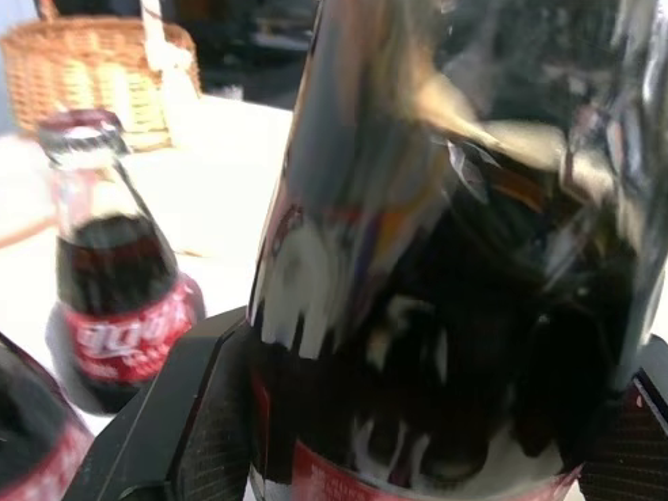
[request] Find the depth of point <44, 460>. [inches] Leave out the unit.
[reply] 6.3
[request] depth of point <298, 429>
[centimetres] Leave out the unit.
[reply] 6.7
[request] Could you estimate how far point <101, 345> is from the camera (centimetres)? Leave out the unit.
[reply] 22.2
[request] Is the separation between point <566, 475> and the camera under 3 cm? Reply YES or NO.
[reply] NO
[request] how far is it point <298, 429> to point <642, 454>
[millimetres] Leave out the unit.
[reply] 44
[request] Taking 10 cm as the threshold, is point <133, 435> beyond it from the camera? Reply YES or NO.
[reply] NO
